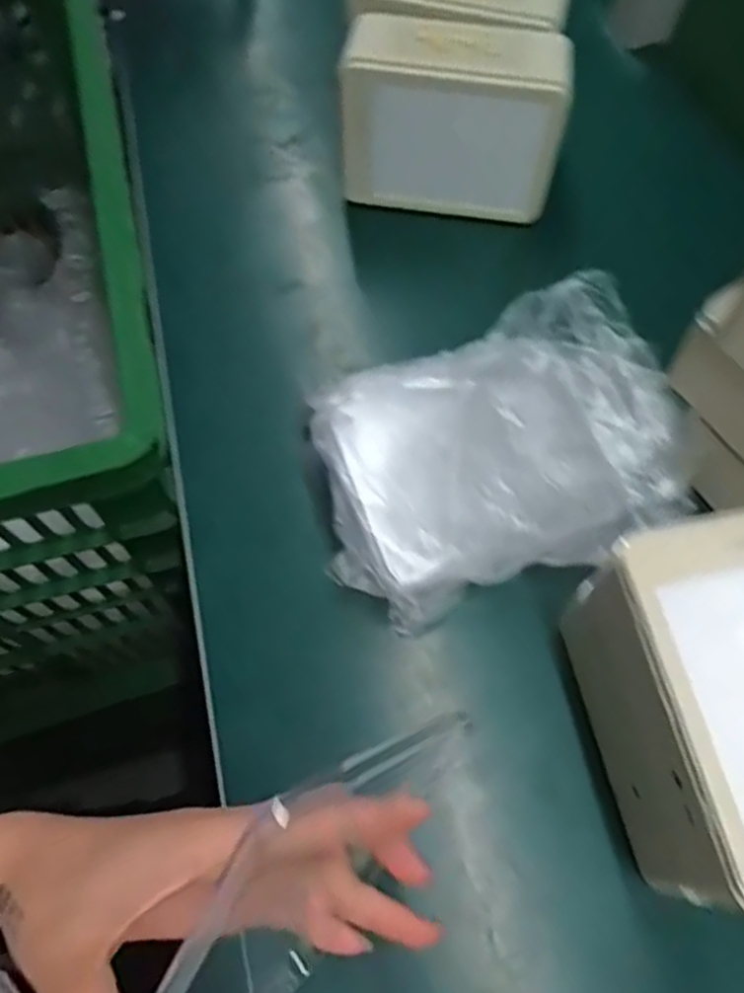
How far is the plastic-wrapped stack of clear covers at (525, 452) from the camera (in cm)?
41.1
